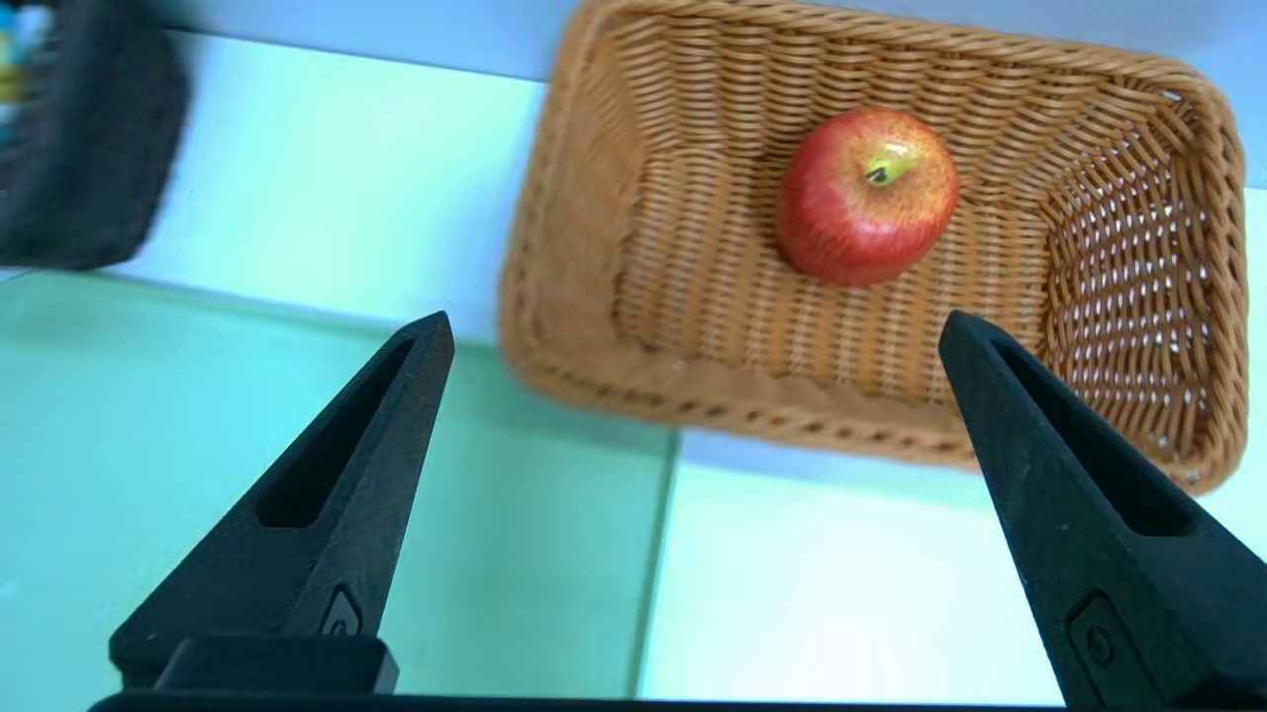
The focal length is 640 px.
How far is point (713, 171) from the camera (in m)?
0.350
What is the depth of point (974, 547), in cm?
31.8
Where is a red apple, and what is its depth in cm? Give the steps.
Position in the image: (868, 194)
Endpoints: (825, 280), (908, 114)
Span in the image = sqrt((908 - 825)^2 + (280 - 114)^2) = 186 px
Real span: about 8.0 cm
Distance from the camera = focal length * real span / span in the image = 640 * 8.0 / 186 = 27.5 cm
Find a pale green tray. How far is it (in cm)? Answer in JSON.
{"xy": [164, 384], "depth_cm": 34.0}
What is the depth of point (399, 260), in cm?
35.9
